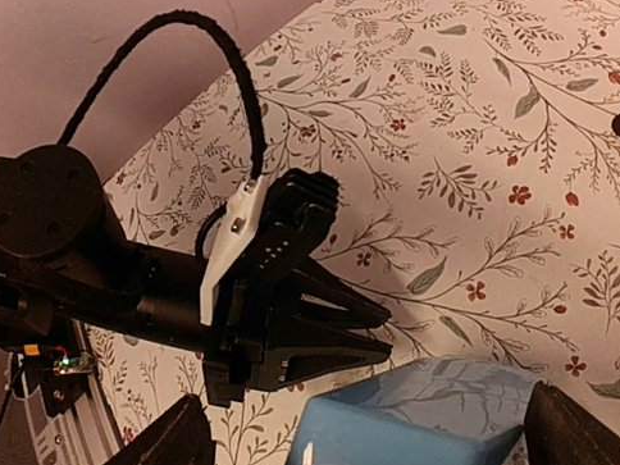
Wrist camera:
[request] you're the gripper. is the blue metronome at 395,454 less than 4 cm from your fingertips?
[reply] yes
